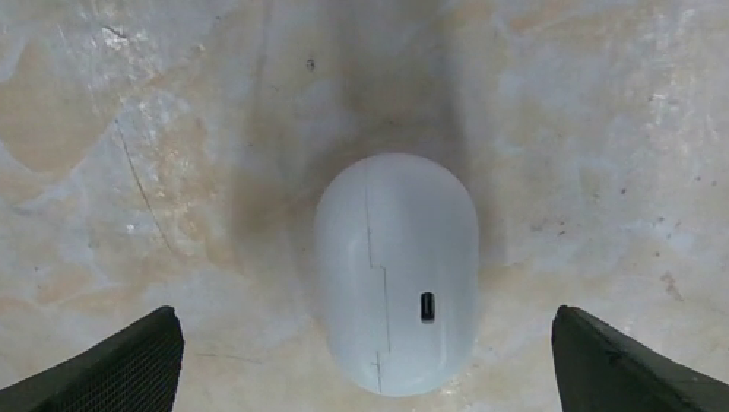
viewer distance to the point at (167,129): 15.8cm.
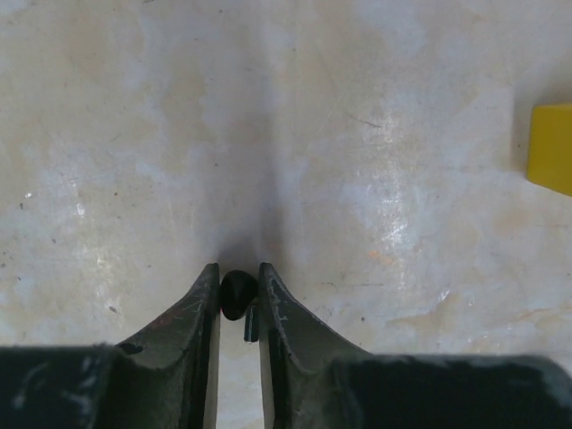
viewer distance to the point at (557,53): 13.0cm.
